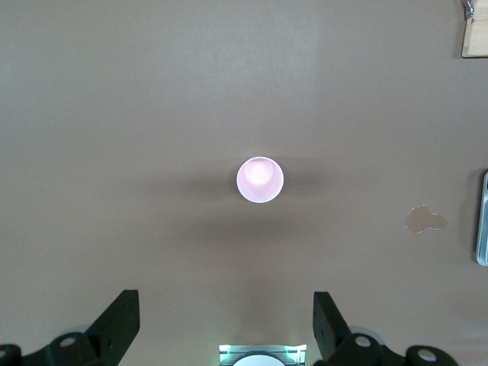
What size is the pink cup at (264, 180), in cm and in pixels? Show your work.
Actual size ~ 8.8 cm
Opposite edges: (236, 180), (284, 180)
Size in pixels = 284 - 236 = 48 px
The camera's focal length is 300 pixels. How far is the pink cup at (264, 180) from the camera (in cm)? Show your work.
Depth = focal length * actual size / size in pixels = 300 * 8.8 / 48 = 55.0 cm
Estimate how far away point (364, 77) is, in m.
0.518
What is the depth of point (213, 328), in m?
0.651
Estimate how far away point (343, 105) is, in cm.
53.0
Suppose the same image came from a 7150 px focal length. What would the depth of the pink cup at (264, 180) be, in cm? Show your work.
Depth = focal length * actual size / size in pixels = 7150 * 8.8 / 48 = 1310.8 cm
